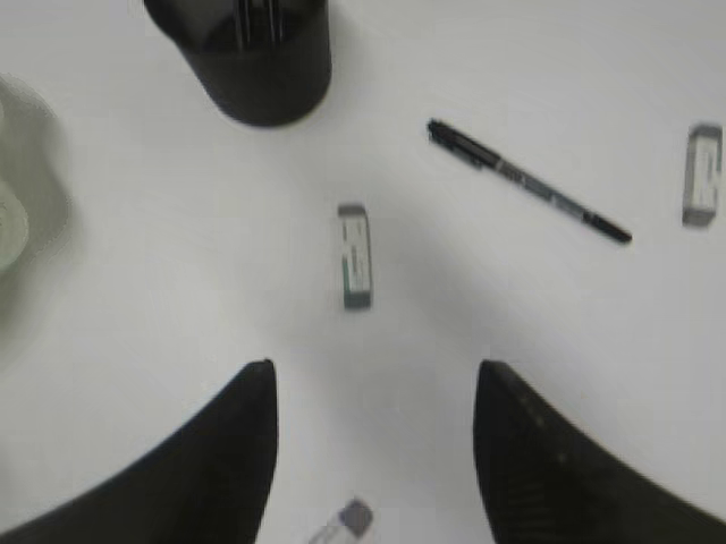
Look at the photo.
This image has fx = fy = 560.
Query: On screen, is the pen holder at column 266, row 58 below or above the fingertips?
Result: The pen holder at column 266, row 58 appears above the fingertips in the frame.
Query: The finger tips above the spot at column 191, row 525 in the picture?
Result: Yes.
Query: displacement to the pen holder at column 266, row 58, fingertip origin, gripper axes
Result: 5.7 centimeters left, 6.6 centimeters up and 20.6 centimeters forward.
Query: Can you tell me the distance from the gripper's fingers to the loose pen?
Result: 24.4 centimeters in a straight line.
